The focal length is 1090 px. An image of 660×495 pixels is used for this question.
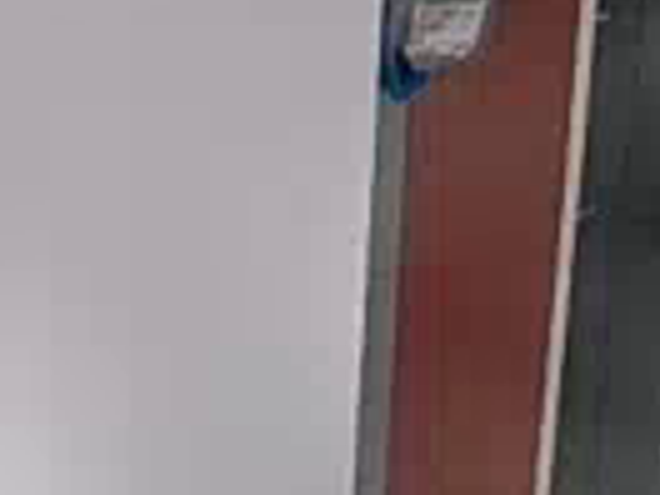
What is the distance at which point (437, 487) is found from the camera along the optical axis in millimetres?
2795

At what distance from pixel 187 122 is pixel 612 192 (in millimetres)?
3056

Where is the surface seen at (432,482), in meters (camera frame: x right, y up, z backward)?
(0.220, -0.554, -2.772)

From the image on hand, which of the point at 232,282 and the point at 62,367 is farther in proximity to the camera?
the point at 232,282

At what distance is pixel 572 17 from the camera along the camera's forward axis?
2.866m

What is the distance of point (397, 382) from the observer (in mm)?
2508

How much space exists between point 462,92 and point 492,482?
1.124 m

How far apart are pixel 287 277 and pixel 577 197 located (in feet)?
9.086

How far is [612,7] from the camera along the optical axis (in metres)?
3.019

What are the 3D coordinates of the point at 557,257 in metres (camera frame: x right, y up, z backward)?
(0.570, -0.017, -3.080)

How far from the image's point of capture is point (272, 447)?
1.319 ft

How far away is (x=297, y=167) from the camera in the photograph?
14.97 inches

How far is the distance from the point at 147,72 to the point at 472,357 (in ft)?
8.309

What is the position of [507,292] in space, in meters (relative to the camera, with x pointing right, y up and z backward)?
(0.414, -0.104, -2.878)

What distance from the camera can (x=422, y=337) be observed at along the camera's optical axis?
256.2 cm

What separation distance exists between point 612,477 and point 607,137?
1.201 m

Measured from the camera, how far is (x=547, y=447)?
10.636ft

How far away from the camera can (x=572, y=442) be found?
3.398m

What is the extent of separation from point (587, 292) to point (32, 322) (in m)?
3.079

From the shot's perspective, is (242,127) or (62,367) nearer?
(62,367)
